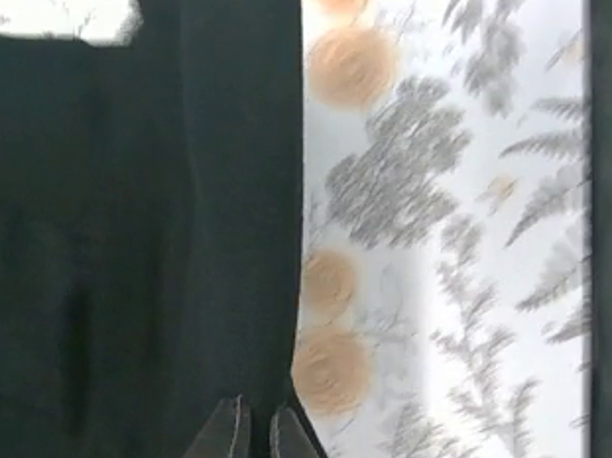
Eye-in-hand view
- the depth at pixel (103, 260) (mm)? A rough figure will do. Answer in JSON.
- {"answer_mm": 359}
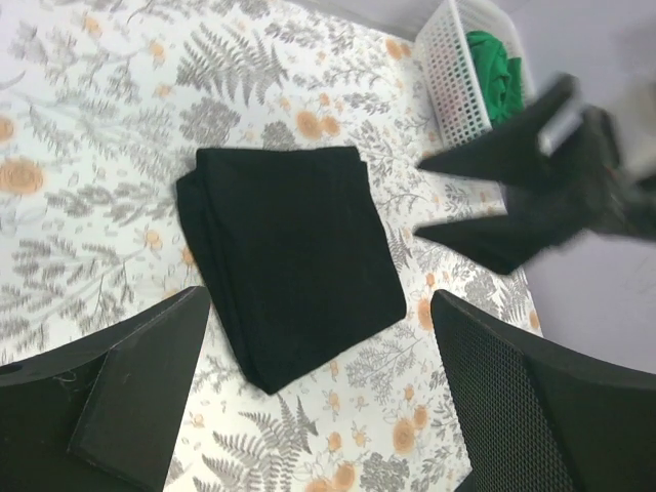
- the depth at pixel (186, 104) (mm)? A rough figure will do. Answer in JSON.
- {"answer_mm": 405}
